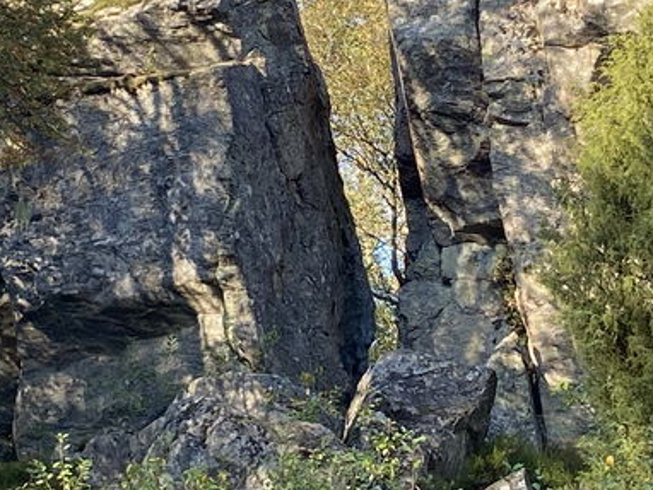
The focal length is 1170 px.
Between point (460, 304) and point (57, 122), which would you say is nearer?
point (57, 122)

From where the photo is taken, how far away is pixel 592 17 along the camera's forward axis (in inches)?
595

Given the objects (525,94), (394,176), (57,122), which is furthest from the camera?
(394,176)

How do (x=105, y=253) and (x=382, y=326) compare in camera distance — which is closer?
(x=105, y=253)

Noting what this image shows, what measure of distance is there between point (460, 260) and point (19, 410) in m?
6.80

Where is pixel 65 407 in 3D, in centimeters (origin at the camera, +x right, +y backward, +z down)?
(-307, -1394, 191)

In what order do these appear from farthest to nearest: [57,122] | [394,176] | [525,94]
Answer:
[394,176], [525,94], [57,122]

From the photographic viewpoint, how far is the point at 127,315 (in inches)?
548

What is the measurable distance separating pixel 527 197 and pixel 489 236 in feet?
5.43

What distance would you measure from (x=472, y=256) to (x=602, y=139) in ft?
23.4

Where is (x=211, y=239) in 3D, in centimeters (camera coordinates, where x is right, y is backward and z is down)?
(-135, -1376, -6)

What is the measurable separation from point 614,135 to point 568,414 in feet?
18.5

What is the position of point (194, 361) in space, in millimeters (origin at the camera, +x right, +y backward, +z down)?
(-1543, -13761, 1351)

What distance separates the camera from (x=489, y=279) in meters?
17.2

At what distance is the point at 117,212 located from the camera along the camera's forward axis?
1417cm

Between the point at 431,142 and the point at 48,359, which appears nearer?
the point at 48,359

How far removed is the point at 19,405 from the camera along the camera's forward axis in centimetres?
1408

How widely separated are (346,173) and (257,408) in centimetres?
1887

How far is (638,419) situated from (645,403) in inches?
5.3

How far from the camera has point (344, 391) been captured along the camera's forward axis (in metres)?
15.7

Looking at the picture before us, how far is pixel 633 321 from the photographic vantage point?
32.3ft

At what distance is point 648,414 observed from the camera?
949 cm

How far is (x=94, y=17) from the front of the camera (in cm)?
1561
